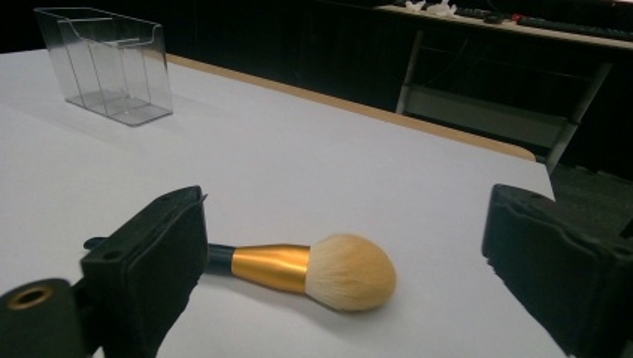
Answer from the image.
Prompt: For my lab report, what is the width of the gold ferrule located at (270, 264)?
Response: 24 millimetres

